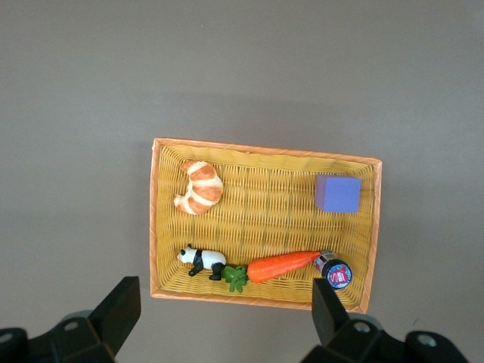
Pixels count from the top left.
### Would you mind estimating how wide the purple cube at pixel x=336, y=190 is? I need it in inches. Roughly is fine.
3 inches

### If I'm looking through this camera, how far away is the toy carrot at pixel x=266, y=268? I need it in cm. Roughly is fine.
55 centimeters

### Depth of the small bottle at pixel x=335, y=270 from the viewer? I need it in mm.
494 millimeters

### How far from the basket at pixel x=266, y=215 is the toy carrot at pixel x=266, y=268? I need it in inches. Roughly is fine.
4 inches

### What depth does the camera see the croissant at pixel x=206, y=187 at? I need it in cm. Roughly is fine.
51 centimeters

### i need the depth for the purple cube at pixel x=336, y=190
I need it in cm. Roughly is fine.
50 centimeters

